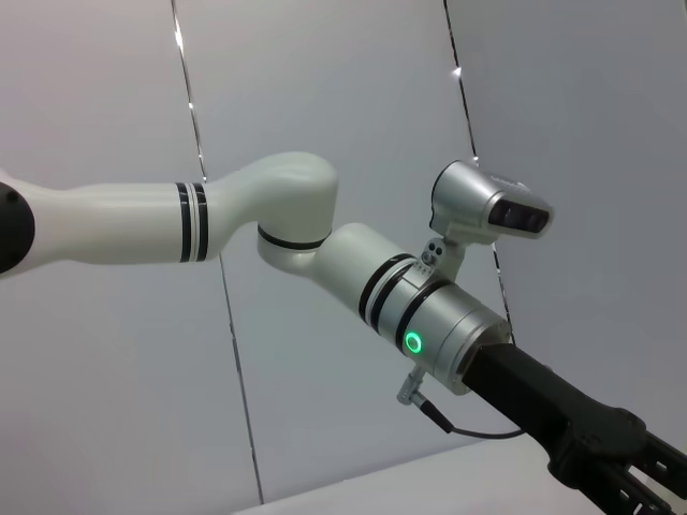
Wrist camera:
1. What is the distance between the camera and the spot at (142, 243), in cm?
45
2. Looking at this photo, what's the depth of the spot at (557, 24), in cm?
79
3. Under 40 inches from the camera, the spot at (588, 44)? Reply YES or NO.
YES.
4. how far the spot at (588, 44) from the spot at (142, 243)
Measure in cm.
56
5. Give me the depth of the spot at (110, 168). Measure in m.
0.82
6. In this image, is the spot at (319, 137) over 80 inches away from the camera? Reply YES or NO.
NO.
